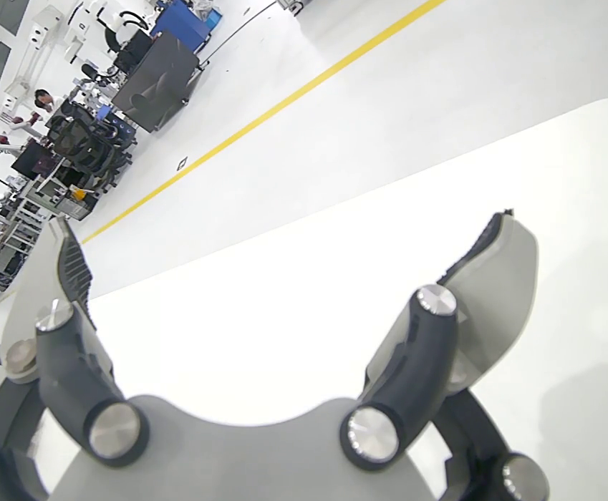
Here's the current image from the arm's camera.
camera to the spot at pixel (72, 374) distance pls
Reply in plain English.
Around 65 mm.

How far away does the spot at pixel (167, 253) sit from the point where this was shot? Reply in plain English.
Around 1998 mm.

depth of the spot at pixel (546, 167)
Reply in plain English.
About 239 mm from the camera.

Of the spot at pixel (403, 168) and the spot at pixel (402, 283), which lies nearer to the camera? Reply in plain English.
The spot at pixel (402, 283) is closest.

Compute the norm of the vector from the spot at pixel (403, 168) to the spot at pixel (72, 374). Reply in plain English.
Roughly 1196 mm in a straight line.

